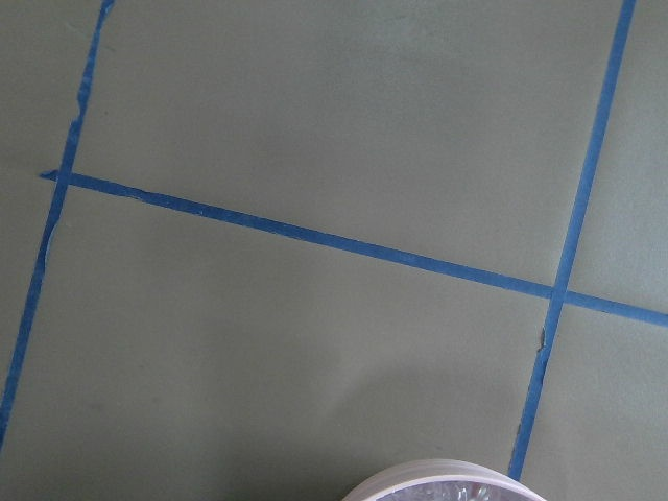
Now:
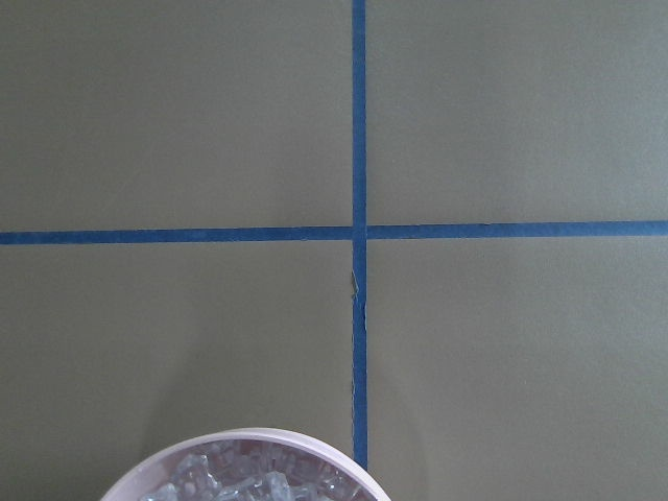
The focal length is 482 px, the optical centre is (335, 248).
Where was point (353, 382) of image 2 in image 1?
[520, 425]
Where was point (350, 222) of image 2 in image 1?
[552, 283]
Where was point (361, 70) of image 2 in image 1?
[598, 143]
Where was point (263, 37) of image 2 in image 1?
[513, 83]
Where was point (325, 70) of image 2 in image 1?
[564, 133]
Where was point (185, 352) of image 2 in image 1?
[372, 363]
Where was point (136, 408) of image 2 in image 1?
[315, 403]
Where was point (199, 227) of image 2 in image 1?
[411, 251]
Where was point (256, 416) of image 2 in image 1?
[425, 435]
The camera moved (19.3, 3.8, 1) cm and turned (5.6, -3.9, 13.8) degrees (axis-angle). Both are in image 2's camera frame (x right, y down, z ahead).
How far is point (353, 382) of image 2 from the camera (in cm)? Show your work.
Match in image 1: (520, 425)
Lens distortion: small
Corrected for the turn = (520, 425) rotated by (-5.6, 3.9, -13.8) degrees = (612, 429)
Shift in x = 612 - 353 = 259 px
Pixels from centre = 612 - 335 = 277 px
Depth = (focal length × move right - pixels from centre × move ahead) / shift = (482 × 19.3 - 277 × 1) / 259 = (9302.6 - 277) / 259 = 9025.6 / 259 = 34.8 cm
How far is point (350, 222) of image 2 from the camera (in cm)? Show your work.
Match in image 1: (552, 283)
Lens distortion: small
Corrected for the turn = (552, 283) rotated by (-5.6, 3.9, -13.8) degrees = (602, 273)
Shift in x = 602 - 350 = 252 px
Pixels from centre = 602 - 335 = 267 px
Depth = (focal length × move right - pixels from centre × move ahead) / shift = (482 × 19.3 - 267 × 1) / 252 = (9302.6 - 267) / 252 = 9035.6 / 252 = 35.9 cm
